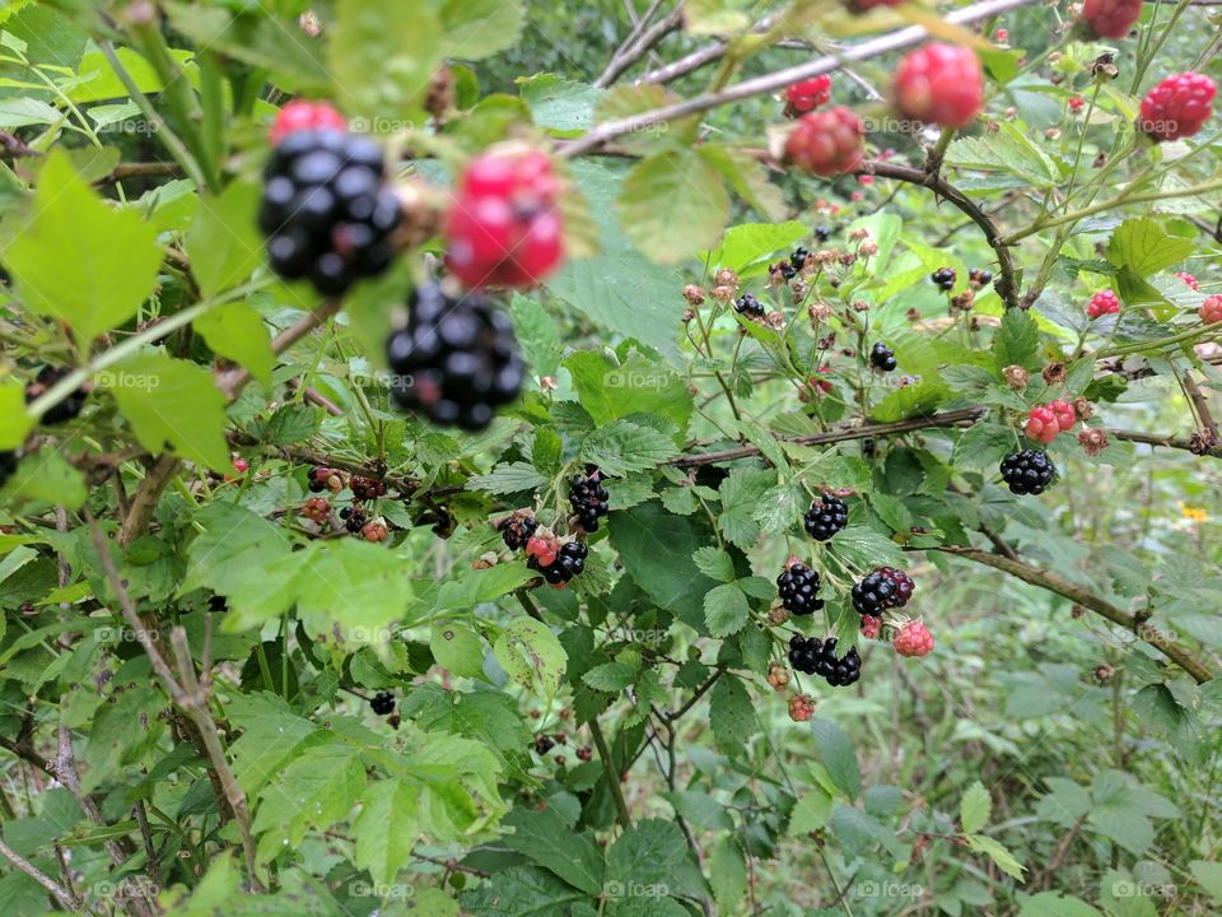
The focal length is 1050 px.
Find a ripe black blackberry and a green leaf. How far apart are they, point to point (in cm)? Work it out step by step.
Ripe black blackberry: pixel (329, 209), depth ≈ 11.2 cm
Green leaf: pixel (171, 406), depth ≈ 16.0 cm
Offset in the image plane ≈ 4.1 cm
Depth offset = 16.0 − 11.2 = 4.8 cm
Total distance = √(offset in the image plane² + depth offset²) = √(4.1² + 4.8²) = 6.3 cm
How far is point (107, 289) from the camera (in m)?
0.143
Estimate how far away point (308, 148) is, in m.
0.114
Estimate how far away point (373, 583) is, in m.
0.166
